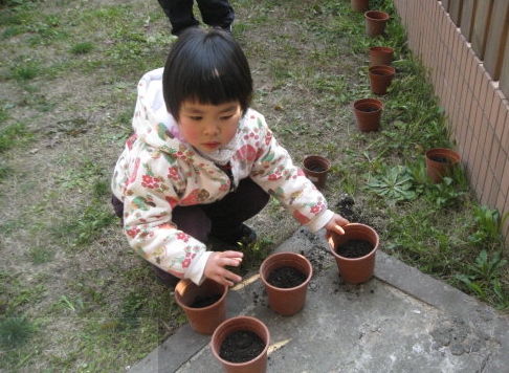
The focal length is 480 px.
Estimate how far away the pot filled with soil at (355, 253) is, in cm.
230.3
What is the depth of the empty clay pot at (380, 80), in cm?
380.1
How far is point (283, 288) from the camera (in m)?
2.154
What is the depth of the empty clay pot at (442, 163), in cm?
284.4
